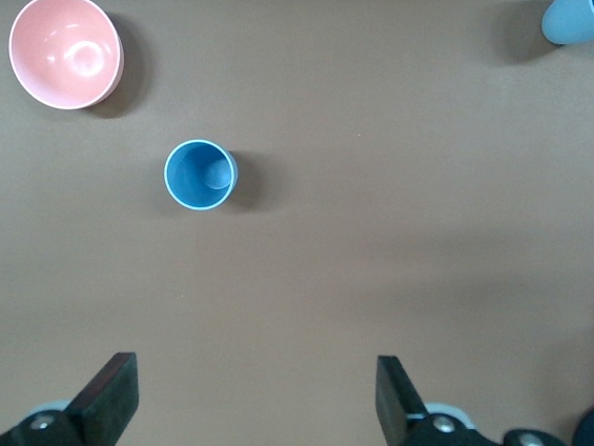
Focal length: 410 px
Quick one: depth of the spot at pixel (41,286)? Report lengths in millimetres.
Roughly 583 mm.
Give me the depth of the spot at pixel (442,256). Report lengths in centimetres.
The spot at pixel (442,256) sits about 57.8 cm away.
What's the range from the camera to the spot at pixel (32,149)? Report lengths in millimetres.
Around 550 mm.
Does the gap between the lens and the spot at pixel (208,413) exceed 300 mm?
Yes
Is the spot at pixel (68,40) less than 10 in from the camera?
No
